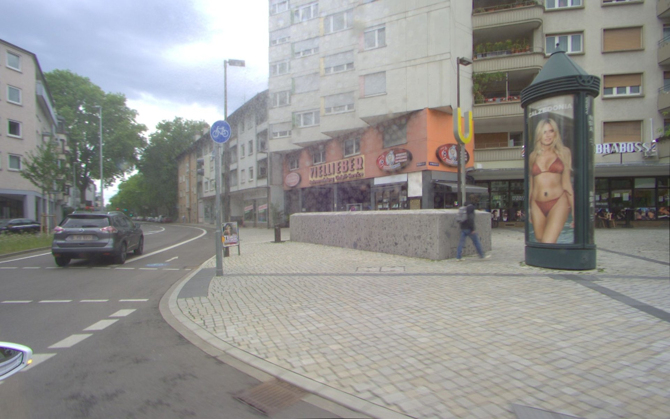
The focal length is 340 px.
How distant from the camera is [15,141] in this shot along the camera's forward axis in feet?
96.9

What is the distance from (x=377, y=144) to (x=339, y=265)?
47.5ft

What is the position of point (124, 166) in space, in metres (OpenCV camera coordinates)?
(-41.19, -9.33, 66.80)

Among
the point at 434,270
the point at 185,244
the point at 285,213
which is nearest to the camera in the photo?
the point at 434,270

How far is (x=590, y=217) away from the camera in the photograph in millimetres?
8062

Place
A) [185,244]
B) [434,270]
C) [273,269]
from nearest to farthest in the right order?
[434,270]
[273,269]
[185,244]

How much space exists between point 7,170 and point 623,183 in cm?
4823

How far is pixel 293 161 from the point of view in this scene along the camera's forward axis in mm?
33378

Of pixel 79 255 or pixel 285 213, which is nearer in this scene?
pixel 79 255

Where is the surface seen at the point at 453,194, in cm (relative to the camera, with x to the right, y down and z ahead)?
(759, -131, 2203)

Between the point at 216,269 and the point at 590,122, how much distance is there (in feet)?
34.6

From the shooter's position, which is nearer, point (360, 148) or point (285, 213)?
point (360, 148)

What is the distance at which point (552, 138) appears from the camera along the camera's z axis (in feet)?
27.1

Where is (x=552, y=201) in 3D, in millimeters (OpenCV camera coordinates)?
(5244, -333, 8276)

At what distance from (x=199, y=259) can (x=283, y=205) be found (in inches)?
836

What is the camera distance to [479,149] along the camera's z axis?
855 inches

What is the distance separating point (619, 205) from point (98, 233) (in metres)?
30.6

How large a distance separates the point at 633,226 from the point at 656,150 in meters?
4.52

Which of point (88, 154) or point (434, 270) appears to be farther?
point (88, 154)

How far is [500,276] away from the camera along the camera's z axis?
25.6 ft

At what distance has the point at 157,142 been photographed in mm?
71242

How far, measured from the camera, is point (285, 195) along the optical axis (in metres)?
34.0

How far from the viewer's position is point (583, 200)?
796 centimetres
